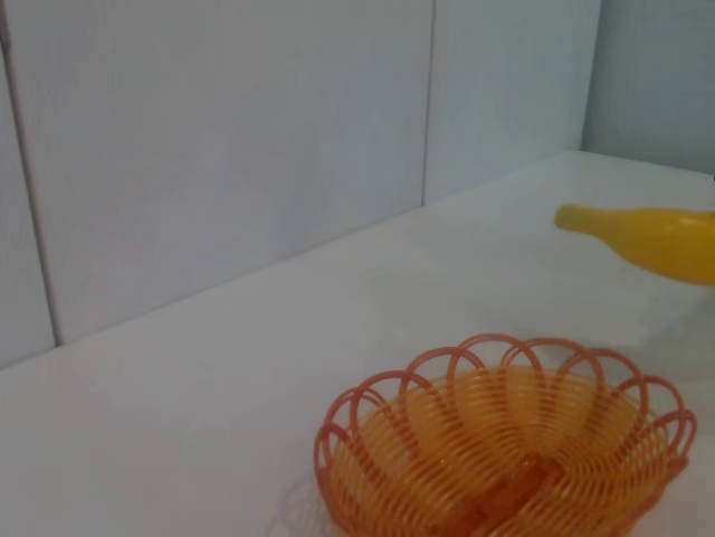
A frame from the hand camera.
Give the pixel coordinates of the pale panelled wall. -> x=225, y=134
